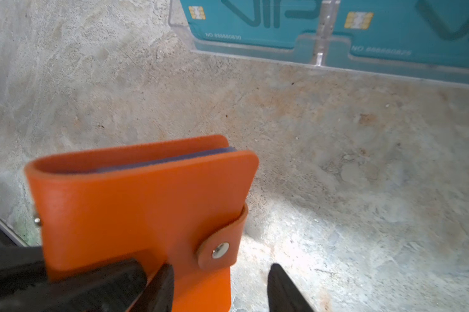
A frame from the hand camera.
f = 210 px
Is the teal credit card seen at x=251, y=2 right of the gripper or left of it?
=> right
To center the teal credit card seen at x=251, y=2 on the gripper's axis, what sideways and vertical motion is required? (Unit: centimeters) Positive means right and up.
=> [2.1, 10.6]
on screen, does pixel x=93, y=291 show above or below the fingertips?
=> below
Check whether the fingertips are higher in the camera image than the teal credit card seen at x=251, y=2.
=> no
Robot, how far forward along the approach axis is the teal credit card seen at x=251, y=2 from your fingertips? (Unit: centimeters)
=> 8.1
